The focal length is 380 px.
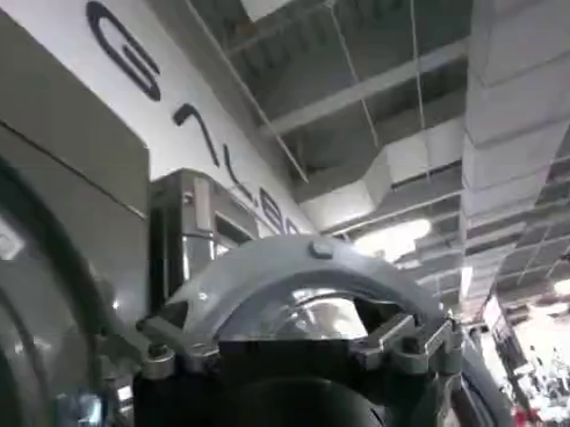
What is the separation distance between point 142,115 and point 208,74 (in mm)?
1655

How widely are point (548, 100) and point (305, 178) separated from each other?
305.5cm

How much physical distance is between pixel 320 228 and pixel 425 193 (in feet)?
5.912

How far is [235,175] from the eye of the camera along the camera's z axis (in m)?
3.529

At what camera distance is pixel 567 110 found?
15.485ft

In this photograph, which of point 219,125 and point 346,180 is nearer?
point 219,125

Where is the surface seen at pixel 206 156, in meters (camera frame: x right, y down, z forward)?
(-0.630, -0.455, 3.013)

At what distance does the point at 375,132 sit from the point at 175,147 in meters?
3.878

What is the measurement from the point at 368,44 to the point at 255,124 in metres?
1.648

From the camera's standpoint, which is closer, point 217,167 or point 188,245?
point 188,245

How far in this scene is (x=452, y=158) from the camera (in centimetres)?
609.2

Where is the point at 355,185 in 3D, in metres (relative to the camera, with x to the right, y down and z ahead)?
(0.999, -0.405, 5.577)

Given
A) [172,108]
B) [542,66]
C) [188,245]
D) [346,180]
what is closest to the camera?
[188,245]

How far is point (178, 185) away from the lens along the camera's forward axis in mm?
629

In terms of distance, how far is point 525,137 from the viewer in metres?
5.058

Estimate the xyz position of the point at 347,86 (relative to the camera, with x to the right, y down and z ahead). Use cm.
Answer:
(72.2, -148.3, 455.2)

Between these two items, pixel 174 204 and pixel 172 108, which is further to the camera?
pixel 172 108

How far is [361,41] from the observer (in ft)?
15.585

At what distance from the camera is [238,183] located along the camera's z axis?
3.530 meters

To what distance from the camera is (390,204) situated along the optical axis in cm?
665.9

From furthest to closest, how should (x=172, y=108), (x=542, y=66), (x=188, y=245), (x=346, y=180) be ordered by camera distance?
(x=346, y=180)
(x=542, y=66)
(x=172, y=108)
(x=188, y=245)

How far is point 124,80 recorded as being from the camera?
7.267ft

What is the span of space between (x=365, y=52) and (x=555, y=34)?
182.4 centimetres
